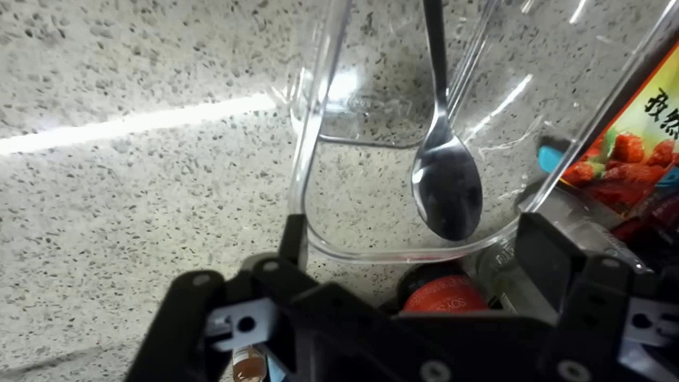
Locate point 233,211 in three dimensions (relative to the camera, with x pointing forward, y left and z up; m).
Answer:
(0.252, 0.070, -0.013)

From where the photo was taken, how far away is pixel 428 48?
21.8cm

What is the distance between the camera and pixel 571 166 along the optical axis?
28.6 cm

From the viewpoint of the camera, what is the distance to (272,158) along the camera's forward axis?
0.235m

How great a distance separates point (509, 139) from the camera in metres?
0.279

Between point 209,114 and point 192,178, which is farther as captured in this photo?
point 192,178

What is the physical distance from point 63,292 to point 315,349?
0.779ft

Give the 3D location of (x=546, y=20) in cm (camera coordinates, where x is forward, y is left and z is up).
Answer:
(22.7, -12.0, 10.0)

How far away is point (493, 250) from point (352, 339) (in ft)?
0.984

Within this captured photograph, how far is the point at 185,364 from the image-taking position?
7.9cm

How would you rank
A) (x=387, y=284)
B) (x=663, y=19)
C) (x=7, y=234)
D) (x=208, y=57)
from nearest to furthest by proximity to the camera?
1. (x=208, y=57)
2. (x=7, y=234)
3. (x=663, y=19)
4. (x=387, y=284)

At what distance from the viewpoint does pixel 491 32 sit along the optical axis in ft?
0.728

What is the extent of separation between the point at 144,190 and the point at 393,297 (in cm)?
23.8

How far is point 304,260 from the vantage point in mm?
134

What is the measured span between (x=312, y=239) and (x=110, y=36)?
0.175 m

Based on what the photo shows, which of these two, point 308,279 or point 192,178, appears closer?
point 308,279

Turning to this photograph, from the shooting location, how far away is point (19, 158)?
194 mm

